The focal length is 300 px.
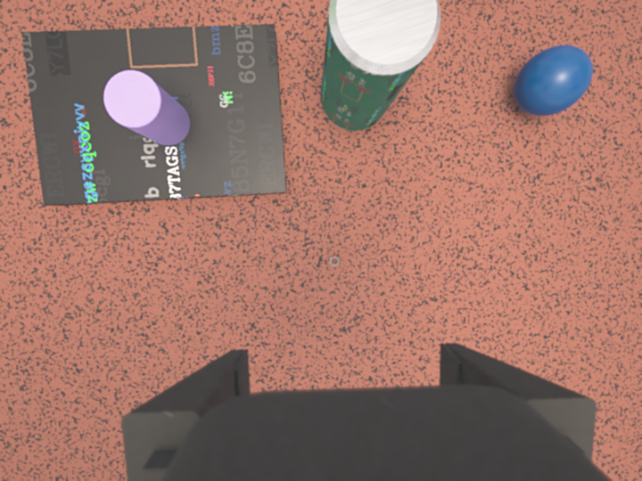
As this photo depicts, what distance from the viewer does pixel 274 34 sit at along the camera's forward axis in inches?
10.68

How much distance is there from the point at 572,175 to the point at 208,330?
40.4cm

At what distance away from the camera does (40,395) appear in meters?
0.299

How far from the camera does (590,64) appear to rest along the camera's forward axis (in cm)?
24.6

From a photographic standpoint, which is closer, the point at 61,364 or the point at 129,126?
the point at 129,126

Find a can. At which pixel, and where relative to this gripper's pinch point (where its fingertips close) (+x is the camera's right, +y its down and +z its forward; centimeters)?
(373, 55), offset (2.1, -15.5, 5.8)

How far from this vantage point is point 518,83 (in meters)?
0.271

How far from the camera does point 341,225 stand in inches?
11.81

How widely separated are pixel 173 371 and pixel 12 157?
25.6cm

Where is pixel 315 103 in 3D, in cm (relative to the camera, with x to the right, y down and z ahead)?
(-0.6, -13.3, 29.0)

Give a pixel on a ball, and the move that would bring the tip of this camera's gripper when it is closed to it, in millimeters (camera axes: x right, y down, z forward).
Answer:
(553,80), offset (184, -182, 135)

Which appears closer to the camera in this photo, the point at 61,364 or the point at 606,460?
the point at 61,364

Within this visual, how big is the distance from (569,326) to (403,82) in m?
0.312

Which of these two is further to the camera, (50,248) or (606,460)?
(606,460)

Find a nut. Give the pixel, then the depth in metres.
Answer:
(336, 263), 0.298 metres

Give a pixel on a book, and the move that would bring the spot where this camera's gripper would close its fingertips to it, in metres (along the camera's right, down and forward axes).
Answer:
(196, 75), offset (-0.122, -0.199, 0.158)

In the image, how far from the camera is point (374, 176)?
298mm

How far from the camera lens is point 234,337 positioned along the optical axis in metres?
0.304

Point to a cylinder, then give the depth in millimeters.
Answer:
[145,108], 219 millimeters

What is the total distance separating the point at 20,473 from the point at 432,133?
1.779ft

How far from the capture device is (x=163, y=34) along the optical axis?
0.267m

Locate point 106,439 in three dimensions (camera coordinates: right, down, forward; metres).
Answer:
(-0.220, 0.204, 0.306)
